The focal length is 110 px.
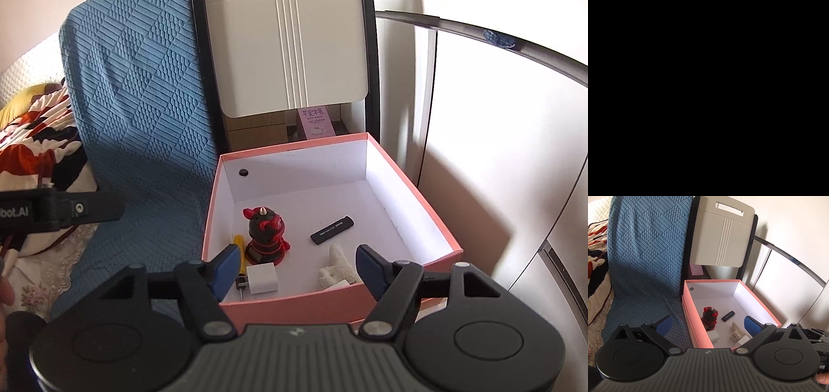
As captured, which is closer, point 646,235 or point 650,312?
point 646,235

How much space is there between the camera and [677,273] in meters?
0.498

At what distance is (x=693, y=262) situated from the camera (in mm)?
503

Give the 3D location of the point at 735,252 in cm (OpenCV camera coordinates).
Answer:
(13.8, -21.4, 55.6)

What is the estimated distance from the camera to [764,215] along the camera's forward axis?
53.4 cm

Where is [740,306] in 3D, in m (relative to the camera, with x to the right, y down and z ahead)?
(0.169, 0.067, 0.585)

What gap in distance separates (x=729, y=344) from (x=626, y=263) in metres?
0.557

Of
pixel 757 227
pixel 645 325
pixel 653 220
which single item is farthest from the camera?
pixel 757 227

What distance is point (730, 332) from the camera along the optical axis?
1.541 ft

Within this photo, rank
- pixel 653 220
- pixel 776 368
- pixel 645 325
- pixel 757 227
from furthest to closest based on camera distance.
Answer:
pixel 757 227 → pixel 653 220 → pixel 645 325 → pixel 776 368

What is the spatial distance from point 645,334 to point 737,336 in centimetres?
41.0

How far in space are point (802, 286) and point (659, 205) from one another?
2.231 ft

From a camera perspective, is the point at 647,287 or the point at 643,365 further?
the point at 647,287

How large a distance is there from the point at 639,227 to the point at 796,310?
2.467 feet

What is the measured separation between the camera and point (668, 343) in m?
0.068

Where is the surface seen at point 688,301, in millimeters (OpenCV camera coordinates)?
(-77, 30, 445)

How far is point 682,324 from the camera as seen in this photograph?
0.453 meters

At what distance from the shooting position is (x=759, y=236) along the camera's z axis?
60.8 centimetres

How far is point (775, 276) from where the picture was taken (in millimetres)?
529

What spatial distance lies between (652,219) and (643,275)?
0.255 metres

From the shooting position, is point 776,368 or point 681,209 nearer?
point 776,368

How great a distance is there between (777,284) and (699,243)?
43.4 cm

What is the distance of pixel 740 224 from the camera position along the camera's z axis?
475mm
